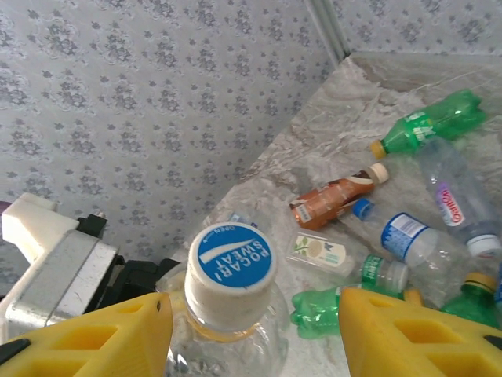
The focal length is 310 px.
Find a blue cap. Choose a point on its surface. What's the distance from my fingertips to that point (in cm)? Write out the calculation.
Where the fingertips would meet: pixel (255, 304), depth ≈ 9.3 cm
Blue cap: pixel (361, 208), depth ≈ 45.3 cm
Ahead = object depth − fingertip depth = 45.3 − 9.3 = 36.0 cm
Right of the fingertips ≈ 16.2 cm
Down from the fingertips ≈ -0.6 cm
Total distance = √(ahead² + right² + down²) = √(36.0² + 16.2² + (-0.6)²) = 39.5 cm
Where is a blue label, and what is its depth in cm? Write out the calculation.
Location: (234, 254)
Edges: (198, 256), (271, 256)
Size in the image = 271 − 198 = 73 px
True size ≈ 2.3 cm
Depth = focal length × true size ÷ size in the image = 310 × 2.3 ÷ 73 = 9.8 cm
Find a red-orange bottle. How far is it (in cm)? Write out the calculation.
Location: (318, 207)
Edges: (296, 219), (387, 173)
Size in the image = √((387 − 296)² + (219 − 173)²) = 102 px
True size ≈ 16.4 cm
Depth = focal length × true size ÷ size in the image = 310 × 16.4 ÷ 102 = 49.8 cm
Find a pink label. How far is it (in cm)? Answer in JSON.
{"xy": [453, 217], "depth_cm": 36.6}
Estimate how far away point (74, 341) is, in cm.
6.9
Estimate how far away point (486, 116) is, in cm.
44.3
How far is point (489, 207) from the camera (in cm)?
35.6
